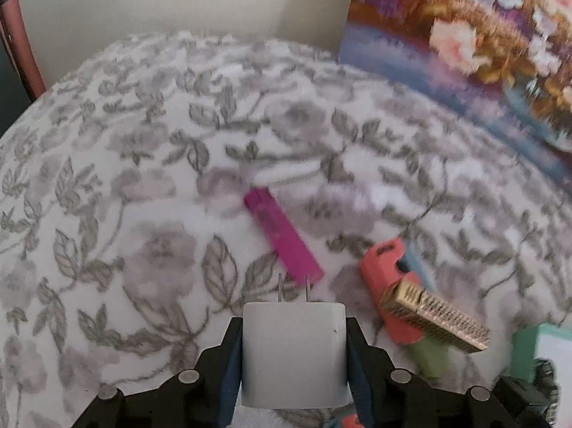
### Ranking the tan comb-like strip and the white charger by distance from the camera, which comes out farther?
the tan comb-like strip

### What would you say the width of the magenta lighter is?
0.019 m

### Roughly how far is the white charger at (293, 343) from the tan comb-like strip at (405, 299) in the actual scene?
0.076 m

